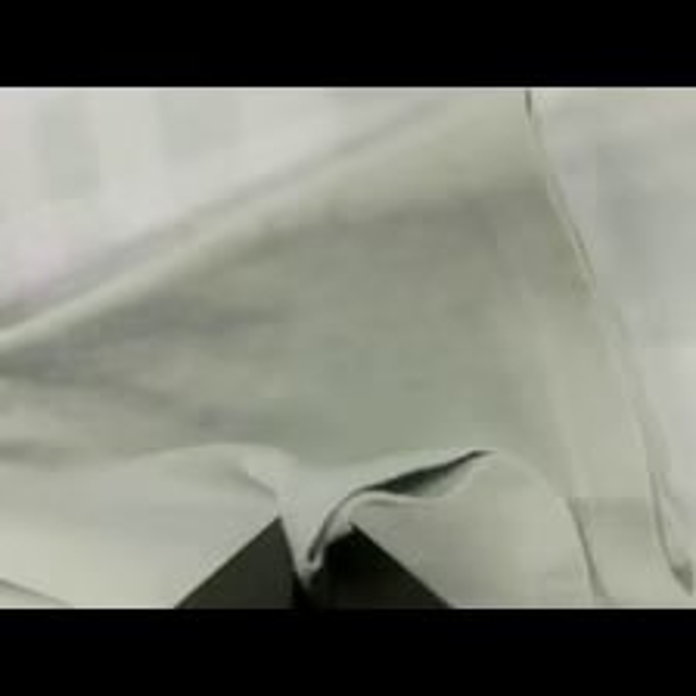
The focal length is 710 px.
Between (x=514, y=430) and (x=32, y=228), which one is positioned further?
(x=32, y=228)

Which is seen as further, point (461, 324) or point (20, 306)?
point (20, 306)

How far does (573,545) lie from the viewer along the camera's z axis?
225 mm

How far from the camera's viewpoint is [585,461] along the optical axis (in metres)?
0.22

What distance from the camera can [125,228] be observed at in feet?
1.00

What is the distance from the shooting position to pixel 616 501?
21.7 centimetres

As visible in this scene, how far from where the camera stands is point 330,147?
0.780 feet

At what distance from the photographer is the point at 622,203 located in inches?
7.37

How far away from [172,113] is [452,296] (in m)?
0.13

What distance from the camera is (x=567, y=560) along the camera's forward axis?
8.89 inches

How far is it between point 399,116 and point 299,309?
76mm

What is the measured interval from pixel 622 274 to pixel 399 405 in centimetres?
8.7

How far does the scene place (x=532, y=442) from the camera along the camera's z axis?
229 millimetres

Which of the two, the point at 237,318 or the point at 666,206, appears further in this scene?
the point at 237,318

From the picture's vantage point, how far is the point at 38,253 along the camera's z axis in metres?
0.35

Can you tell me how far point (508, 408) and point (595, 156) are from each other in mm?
81

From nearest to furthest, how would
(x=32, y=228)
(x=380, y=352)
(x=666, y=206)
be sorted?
(x=666, y=206)
(x=380, y=352)
(x=32, y=228)

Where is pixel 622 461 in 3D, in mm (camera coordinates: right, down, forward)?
(96, 22, 214)

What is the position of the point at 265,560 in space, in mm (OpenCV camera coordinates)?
(-8, 38, 153)

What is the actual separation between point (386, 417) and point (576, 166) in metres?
0.10

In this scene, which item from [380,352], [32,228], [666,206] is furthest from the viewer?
[32,228]

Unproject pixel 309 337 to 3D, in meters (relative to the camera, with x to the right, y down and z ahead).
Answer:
(0.003, -0.018, 0.265)

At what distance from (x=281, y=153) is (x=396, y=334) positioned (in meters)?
0.07
